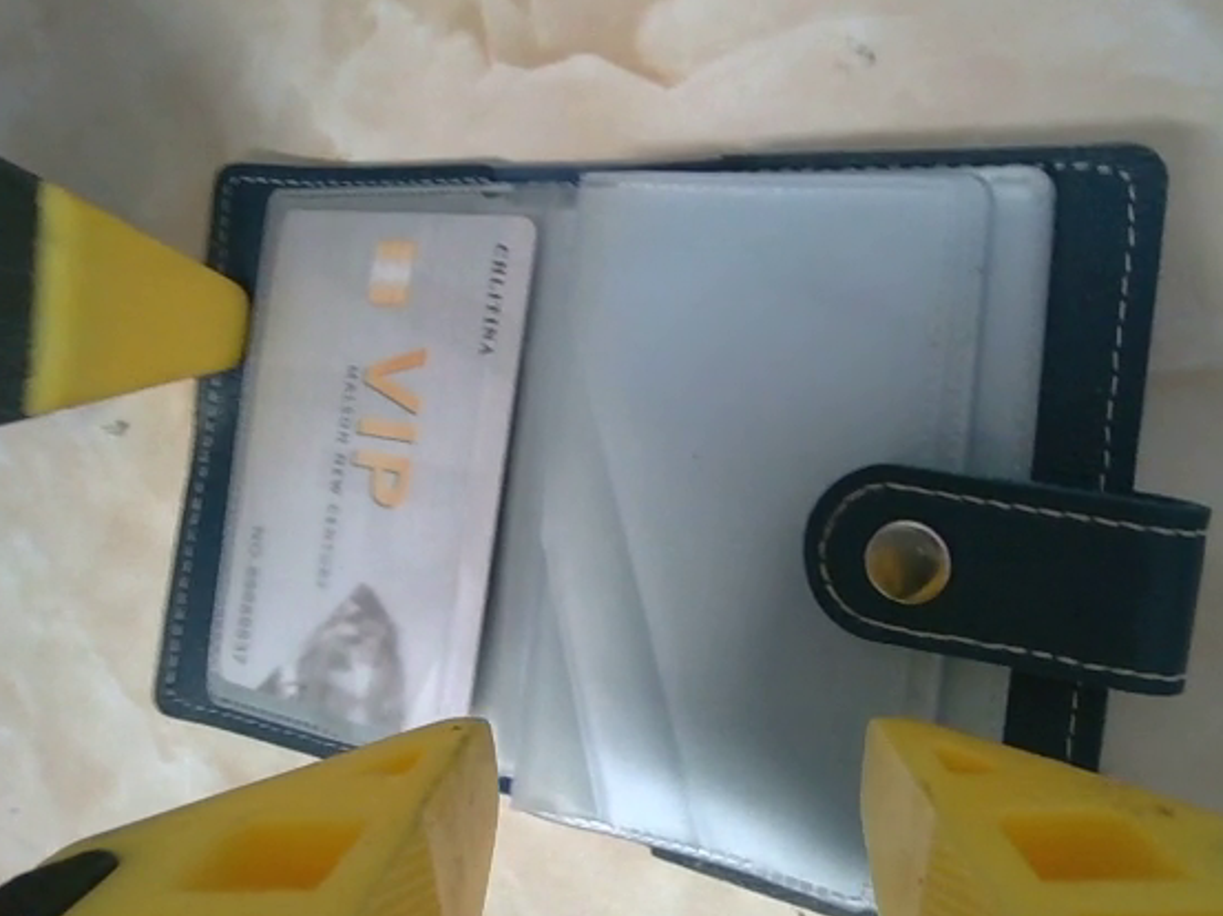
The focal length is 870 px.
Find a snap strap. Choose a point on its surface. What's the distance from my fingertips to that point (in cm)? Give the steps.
Where the fingertips would meet: at (680, 760), depth ~ 9.3 cm
Snap strap: at (1007, 567), depth ~ 9.6 cm
Ahead = object depth - fingertip depth = 9.6 - 9.3 = 0.3 cm
Right of the fingertips ~ 3.6 cm
Down from the fingertips ~ -2.0 cm
Straight-line distance = sqrt(ahead**2 + right**2 + down**2) = sqrt(0.3**2 + 3.6**2 + (-2.0)**2) = 4.1 cm
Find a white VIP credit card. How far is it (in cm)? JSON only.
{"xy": [377, 523], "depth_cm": 14.4}
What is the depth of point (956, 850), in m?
0.064
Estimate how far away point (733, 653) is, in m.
0.118
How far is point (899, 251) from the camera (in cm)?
11.2
